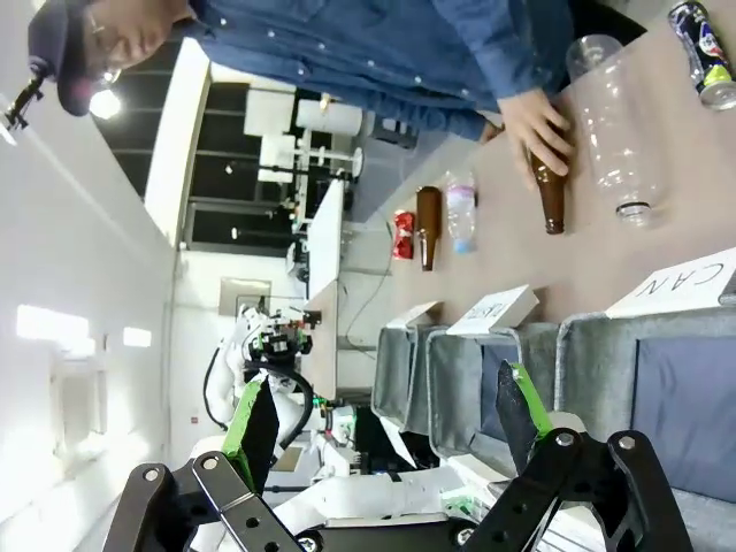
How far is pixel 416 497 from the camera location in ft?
2.820

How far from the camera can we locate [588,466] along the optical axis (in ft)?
0.289

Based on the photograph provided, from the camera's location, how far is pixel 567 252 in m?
0.532

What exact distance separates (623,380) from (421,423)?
428mm

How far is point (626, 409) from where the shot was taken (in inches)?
14.52

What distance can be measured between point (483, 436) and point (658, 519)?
0.610 metres

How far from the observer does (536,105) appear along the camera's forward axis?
18.77 inches

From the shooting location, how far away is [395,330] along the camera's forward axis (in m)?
0.970

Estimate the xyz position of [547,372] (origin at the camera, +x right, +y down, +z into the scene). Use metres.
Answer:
(0.218, 0.098, 0.450)

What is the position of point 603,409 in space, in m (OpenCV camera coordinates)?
(0.254, 0.128, 0.378)

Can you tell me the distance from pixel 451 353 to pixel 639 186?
42.2cm

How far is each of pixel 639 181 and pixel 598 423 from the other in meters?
0.268

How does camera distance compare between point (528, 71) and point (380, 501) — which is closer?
point (528, 71)

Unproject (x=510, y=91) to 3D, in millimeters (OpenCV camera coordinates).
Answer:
(192, -254, 479)

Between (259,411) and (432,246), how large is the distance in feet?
2.804

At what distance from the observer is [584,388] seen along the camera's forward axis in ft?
1.250

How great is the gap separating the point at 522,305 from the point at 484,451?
0.814 feet

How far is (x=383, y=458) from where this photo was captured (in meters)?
1.776

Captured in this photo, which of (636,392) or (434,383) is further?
(434,383)

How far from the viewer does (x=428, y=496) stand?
0.864 meters

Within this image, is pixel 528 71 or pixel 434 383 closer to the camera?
pixel 528 71
